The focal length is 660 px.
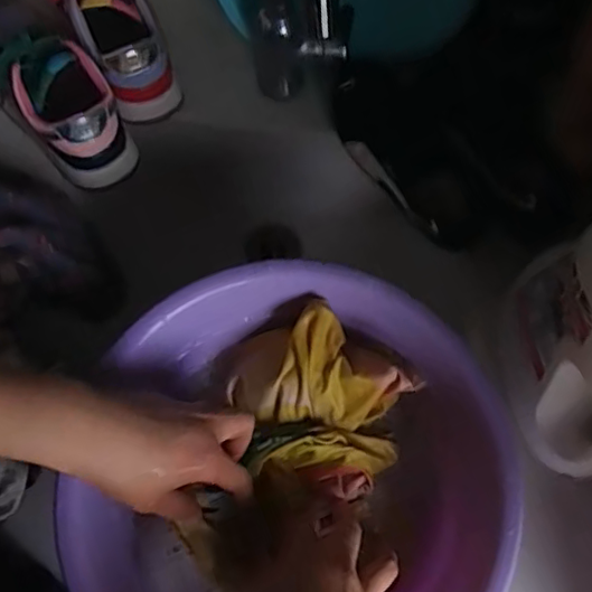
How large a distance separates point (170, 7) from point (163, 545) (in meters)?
0.594

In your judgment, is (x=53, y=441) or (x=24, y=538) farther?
(x=24, y=538)

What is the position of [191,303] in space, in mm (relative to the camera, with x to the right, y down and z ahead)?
(-82, 6, 528)

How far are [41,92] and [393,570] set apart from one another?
1.704 ft

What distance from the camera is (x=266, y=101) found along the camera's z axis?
732mm

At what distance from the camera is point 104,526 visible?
0.493 metres

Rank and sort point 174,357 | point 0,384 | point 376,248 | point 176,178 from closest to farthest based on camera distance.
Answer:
point 0,384
point 174,357
point 176,178
point 376,248

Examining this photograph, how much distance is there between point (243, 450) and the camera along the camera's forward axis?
1.659 feet

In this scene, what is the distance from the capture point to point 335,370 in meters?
0.532

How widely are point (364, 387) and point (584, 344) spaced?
6.65 inches

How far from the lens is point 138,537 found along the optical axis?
0.506 m

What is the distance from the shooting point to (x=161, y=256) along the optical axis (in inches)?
31.61

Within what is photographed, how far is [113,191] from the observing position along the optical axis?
749 millimetres

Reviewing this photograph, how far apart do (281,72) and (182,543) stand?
1.620 feet

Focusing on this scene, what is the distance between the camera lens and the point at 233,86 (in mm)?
733

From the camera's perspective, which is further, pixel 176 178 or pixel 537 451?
pixel 176 178

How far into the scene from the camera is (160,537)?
20.30 inches

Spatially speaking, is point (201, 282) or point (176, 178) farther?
point (176, 178)

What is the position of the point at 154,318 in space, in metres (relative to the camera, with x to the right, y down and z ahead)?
(-0.108, 0.017, 0.517)

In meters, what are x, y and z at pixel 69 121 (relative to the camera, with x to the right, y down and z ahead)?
(-0.209, -0.162, 0.619)

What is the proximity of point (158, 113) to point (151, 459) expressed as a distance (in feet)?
1.362

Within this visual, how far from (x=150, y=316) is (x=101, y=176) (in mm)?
214

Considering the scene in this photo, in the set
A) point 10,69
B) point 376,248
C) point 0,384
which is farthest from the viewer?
point 376,248
